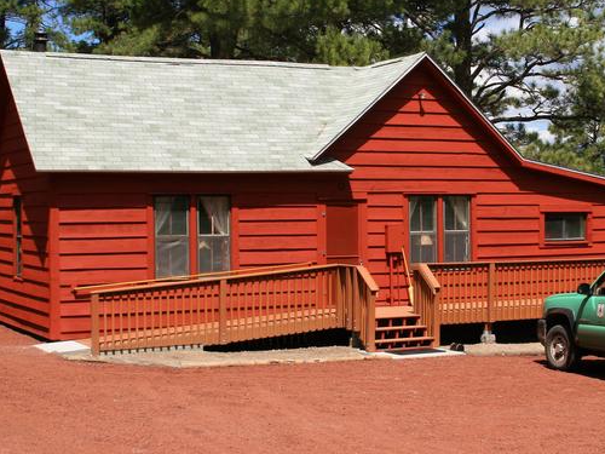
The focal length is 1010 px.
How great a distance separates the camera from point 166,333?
56.0 feet

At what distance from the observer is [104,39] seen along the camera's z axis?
4130 cm

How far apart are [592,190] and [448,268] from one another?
17.9ft

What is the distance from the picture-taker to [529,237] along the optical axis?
74.1 feet

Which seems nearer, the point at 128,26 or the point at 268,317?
the point at 268,317

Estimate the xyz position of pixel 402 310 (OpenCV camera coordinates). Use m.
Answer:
(1.93, 1.62, 19.59)

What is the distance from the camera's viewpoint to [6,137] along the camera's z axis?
21.9 m

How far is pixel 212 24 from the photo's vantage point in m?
32.5

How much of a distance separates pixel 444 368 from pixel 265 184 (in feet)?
18.7

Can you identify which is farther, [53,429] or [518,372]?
[518,372]

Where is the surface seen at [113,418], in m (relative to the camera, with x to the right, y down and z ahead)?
(-2.12, 2.14, 11.50)

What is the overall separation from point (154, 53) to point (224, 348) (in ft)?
66.5

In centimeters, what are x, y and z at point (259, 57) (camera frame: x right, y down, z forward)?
(-145, -573, 3431)

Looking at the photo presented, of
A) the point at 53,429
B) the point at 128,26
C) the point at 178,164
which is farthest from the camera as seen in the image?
the point at 128,26

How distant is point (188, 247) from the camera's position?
63.9 feet

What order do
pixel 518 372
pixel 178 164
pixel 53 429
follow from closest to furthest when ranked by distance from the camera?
1. pixel 53 429
2. pixel 518 372
3. pixel 178 164

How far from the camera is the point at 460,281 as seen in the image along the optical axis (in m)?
19.8

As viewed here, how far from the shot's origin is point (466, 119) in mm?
21853

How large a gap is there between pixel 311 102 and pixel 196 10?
1424 cm

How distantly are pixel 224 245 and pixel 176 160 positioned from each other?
196 cm

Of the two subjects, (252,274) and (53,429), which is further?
(252,274)

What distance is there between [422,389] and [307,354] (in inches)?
152

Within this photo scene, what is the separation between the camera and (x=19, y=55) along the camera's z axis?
68.6 ft
